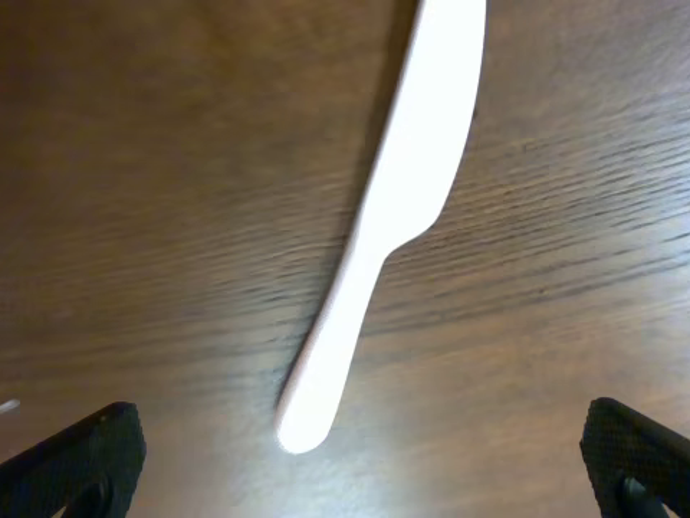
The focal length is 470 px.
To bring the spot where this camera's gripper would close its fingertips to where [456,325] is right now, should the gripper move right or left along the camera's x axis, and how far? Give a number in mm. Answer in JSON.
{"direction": "right", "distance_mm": 35}

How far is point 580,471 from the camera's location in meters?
0.203

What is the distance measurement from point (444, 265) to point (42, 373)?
0.492 ft

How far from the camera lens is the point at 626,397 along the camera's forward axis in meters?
0.178

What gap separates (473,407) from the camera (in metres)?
0.181

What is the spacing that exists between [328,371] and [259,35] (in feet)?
0.368

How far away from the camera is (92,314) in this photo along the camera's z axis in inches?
6.26

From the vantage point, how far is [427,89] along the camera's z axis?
0.383 feet

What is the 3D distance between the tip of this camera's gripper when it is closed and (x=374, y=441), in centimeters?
10.6

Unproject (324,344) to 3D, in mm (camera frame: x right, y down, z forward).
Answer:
(-7, 30, 164)

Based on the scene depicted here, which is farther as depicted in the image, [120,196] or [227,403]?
[227,403]

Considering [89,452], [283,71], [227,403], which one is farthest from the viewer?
[227,403]

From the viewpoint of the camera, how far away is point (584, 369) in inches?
6.69

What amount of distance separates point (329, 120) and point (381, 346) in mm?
81

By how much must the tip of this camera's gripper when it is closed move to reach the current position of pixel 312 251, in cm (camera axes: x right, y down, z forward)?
(-1.3, -3.6, 4.9)

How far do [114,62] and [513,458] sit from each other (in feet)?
0.670

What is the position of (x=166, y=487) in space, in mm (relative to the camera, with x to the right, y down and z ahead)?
(-80, 102, 211)

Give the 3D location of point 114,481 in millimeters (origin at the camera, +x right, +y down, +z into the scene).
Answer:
(-42, 41, 87)

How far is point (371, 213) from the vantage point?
0.136 metres

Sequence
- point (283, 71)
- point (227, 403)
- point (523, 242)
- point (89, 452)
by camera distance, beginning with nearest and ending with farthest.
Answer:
point (89, 452) → point (283, 71) → point (523, 242) → point (227, 403)

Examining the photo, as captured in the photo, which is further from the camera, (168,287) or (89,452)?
(168,287)

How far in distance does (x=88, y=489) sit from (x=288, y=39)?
4.04 inches

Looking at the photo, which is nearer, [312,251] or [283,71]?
[283,71]

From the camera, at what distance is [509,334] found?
0.161 metres

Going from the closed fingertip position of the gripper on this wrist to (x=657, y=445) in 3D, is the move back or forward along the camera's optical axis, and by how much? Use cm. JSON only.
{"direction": "back", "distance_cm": 2.5}

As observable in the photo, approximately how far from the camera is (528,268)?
0.147 metres
